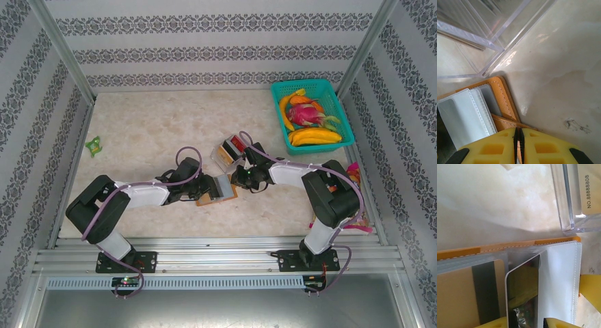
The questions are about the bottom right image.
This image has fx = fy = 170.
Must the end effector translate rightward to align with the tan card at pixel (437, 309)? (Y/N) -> N
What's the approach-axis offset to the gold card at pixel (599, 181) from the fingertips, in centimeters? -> 7.2
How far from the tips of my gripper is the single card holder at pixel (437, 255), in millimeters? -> 60
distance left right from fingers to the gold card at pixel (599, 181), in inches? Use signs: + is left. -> -2.1
